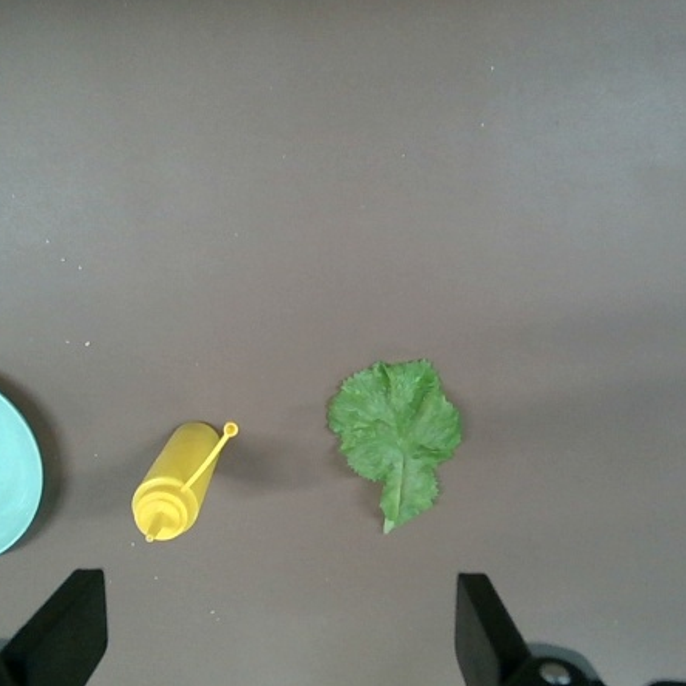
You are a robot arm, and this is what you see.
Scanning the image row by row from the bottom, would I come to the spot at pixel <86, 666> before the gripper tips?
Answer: yes
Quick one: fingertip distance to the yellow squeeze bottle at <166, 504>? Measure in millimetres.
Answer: ~278 millimetres
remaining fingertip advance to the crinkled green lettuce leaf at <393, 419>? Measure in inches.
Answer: ~15.4 inches
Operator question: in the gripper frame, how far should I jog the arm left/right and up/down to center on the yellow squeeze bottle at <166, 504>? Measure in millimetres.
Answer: left 100 millimetres / down 65 millimetres
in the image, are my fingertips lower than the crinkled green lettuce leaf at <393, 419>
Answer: yes
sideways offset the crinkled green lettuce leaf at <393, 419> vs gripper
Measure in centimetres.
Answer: right 7.6 centimetres
